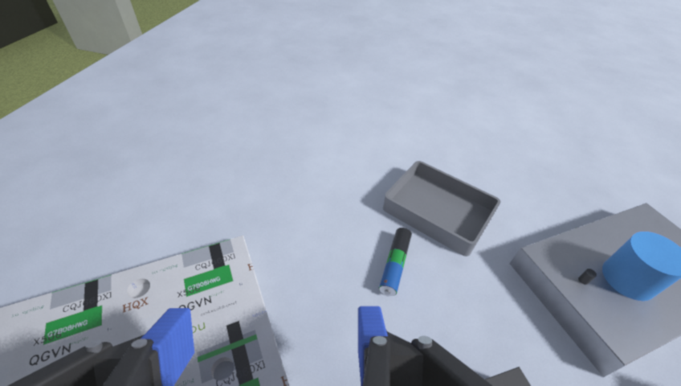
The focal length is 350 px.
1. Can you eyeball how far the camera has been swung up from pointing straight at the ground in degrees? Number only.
44
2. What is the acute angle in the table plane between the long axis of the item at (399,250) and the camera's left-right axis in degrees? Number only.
71
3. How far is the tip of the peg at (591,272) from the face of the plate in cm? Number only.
0.8
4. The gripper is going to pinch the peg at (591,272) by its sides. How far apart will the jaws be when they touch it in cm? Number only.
0.5
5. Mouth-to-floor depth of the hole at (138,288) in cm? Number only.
0.6
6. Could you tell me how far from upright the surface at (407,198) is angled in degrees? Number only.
90
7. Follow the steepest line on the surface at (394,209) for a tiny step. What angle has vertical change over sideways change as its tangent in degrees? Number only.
90
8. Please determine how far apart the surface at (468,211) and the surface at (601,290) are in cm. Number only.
8.6
